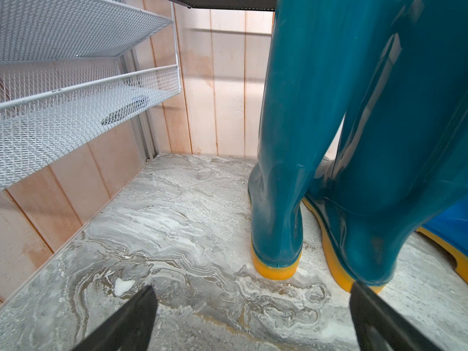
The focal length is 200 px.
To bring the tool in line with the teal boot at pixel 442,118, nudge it right.
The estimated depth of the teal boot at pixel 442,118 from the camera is 11 centimeters.
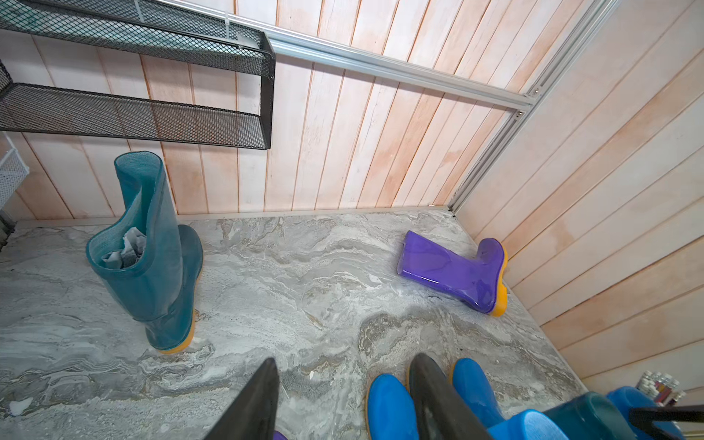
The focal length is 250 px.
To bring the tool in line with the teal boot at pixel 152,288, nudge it left.
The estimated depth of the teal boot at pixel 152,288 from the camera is 25 centimeters.
